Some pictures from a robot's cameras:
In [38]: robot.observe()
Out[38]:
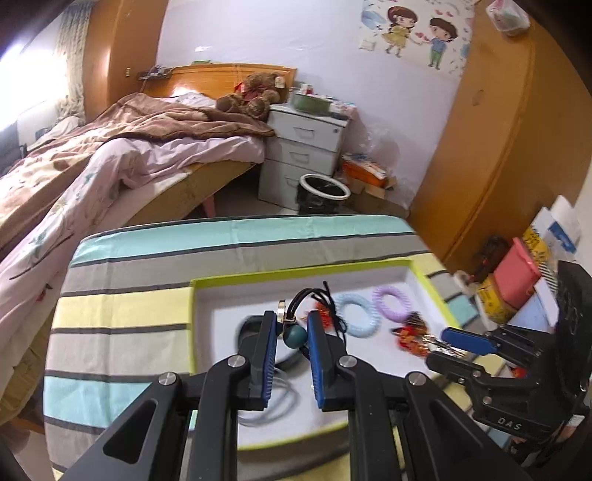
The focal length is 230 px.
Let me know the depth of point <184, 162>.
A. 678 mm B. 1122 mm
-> A.
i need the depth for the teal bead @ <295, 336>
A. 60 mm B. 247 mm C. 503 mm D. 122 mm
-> D.
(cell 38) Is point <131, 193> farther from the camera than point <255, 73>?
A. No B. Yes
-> A.
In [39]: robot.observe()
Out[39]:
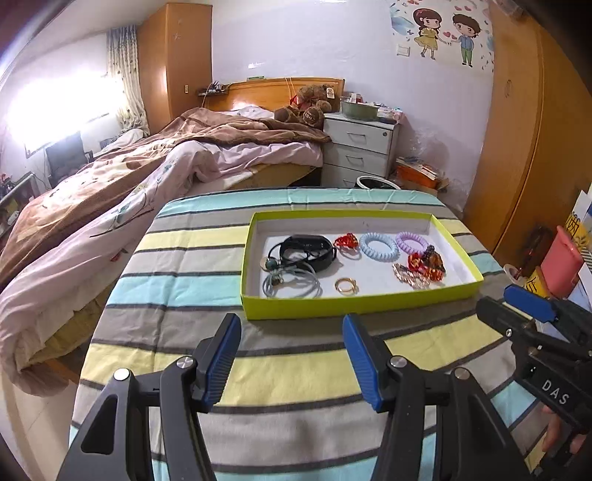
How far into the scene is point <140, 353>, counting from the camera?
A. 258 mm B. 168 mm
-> B.
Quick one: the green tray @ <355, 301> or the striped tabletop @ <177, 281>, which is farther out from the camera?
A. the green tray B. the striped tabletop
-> B.
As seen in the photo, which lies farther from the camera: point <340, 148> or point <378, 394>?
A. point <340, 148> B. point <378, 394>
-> A.
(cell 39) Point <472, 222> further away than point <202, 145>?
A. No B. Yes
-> B.
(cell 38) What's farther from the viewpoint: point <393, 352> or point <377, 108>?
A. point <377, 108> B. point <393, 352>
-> A.
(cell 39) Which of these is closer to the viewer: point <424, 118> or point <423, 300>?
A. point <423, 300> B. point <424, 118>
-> A.
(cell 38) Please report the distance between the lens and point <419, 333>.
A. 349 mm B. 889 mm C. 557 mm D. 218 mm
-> D.
